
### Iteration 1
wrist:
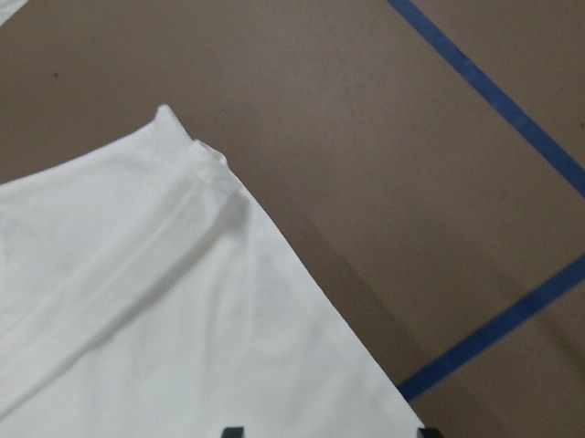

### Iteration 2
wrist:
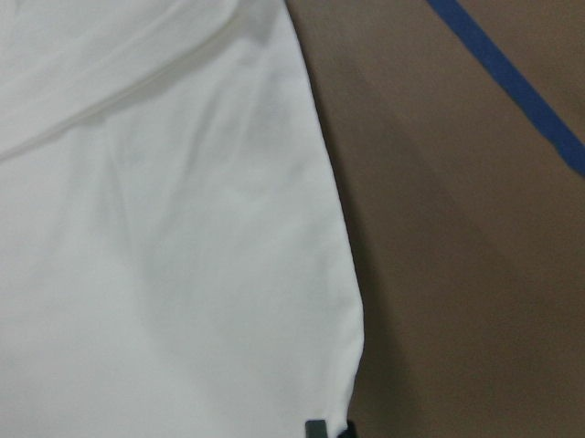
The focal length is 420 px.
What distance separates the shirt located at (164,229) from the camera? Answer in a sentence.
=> Seen from the camera, the shirt located at (164,229) lies at a depth of 24.2cm.
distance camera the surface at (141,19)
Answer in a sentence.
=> The estimated depth of the surface at (141,19) from the camera is 23.7cm.
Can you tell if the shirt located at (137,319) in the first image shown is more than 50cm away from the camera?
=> No.
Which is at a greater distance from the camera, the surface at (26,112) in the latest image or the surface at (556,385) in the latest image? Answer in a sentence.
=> Of the surface at (26,112) in the latest image and the surface at (556,385) in the latest image, the one with the larger depth is the surface at (26,112) in the latest image.
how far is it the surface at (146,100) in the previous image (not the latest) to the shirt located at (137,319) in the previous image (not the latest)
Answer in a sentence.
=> distance from the surface at (146,100) in the previous image (not the latest) to the shirt located at (137,319) in the previous image (not the latest) is roughly 14.7cm
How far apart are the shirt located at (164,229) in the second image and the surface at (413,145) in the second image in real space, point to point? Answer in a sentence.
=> The estimated distance from the surface at (413,145) in the second image to the shirt located at (164,229) in the second image is 14.4cm.
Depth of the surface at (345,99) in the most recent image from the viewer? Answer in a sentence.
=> The estimated depth of the surface at (345,99) in the most recent image from the camera is 21.1cm.
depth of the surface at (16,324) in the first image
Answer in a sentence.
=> The surface at (16,324) in the first image lies at roughly 28.6cm from the camera.
